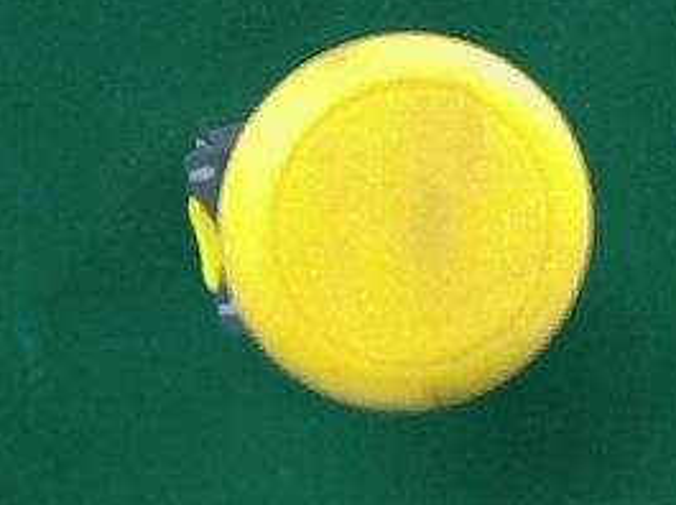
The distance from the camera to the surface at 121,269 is 18.7 cm.
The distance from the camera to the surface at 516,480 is 19.9 cm.
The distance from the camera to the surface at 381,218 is 13.8 cm.
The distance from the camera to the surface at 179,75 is 18.6 cm.
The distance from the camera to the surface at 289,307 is 13.8 cm.
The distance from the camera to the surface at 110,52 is 18.4 cm.
